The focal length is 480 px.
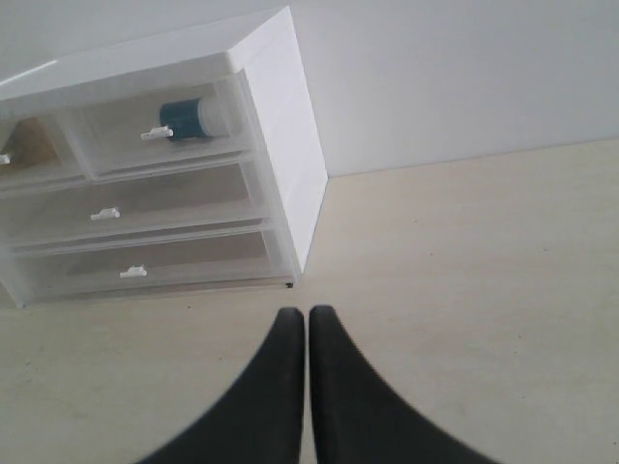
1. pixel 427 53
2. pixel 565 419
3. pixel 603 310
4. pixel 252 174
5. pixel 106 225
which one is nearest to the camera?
pixel 565 419

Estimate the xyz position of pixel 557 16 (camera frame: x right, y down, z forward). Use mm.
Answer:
(283, -222, 546)

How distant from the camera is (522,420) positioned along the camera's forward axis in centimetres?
31.2

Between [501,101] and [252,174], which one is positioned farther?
[501,101]

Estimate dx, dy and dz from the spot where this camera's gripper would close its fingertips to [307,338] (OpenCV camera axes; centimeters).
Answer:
(0.0, -0.5, -2.0)

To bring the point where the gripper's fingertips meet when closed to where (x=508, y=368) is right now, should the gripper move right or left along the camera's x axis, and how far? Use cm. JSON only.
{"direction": "right", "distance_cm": 14.6}

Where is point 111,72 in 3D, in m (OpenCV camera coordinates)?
(-0.171, -0.122, 0.419)

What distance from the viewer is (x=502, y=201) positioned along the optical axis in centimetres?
54.6

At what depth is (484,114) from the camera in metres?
0.618

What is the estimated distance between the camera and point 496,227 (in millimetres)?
506

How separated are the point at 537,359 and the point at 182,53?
379 mm

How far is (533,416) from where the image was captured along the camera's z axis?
12.31 inches

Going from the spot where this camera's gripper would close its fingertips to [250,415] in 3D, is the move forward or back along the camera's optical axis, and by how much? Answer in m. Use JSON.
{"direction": "back", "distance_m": 0.049}

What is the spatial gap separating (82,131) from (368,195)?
35.0 centimetres

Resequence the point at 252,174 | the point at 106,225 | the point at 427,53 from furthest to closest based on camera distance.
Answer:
the point at 427,53 > the point at 106,225 > the point at 252,174

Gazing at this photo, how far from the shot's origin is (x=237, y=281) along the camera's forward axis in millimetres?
518

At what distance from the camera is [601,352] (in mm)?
344

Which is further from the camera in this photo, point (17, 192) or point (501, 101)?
point (501, 101)

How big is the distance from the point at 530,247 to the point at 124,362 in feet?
1.319

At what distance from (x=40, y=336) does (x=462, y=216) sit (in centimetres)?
48.3

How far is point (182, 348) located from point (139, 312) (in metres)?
0.094

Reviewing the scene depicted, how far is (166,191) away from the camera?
1.621 ft

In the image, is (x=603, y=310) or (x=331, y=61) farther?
(x=331, y=61)

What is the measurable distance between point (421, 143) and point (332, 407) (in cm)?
61.1

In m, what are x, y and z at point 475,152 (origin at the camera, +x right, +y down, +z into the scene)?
(0.226, -0.081, 0.647)

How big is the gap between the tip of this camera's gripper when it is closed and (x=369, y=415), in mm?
50

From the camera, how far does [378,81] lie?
0.617m
